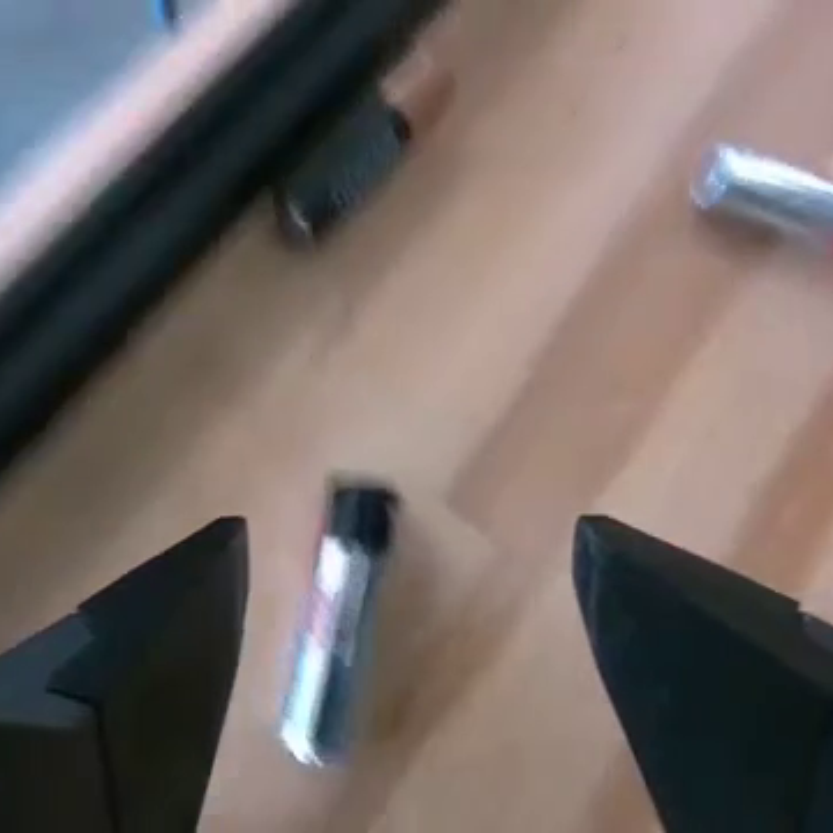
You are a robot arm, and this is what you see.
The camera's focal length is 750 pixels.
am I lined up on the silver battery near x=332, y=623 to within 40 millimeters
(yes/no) Yes.
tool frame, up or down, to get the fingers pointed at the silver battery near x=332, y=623 Down.
